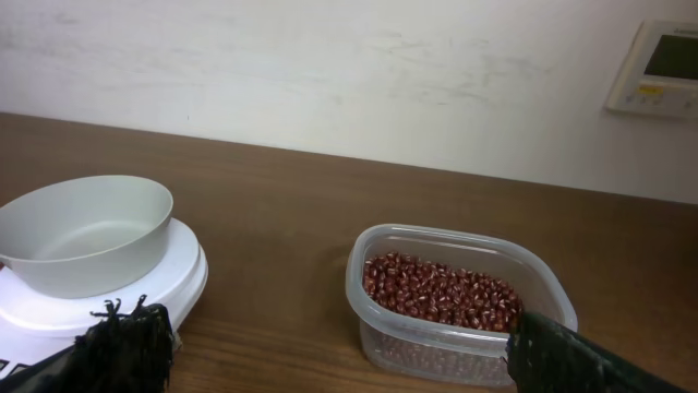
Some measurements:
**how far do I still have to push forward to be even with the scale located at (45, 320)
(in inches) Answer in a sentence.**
The axial distance from the jaws to the scale located at (45, 320) is 4.4 in.

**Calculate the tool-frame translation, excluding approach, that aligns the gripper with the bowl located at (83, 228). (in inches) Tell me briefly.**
Go 9.3 in to the left and 3.4 in down.

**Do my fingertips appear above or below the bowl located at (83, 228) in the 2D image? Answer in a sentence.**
In the 2D image, the fingertips are below the bowl located at (83, 228).

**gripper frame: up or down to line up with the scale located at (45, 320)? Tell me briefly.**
It's down in the gripper's frame.

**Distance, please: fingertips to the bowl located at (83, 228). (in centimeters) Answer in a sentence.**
Measured at the fingertips, my distance to the bowl located at (83, 228) is 32.1 cm.

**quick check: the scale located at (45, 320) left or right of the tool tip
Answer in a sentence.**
In the photo, the scale located at (45, 320) is found to the left of the gripper.

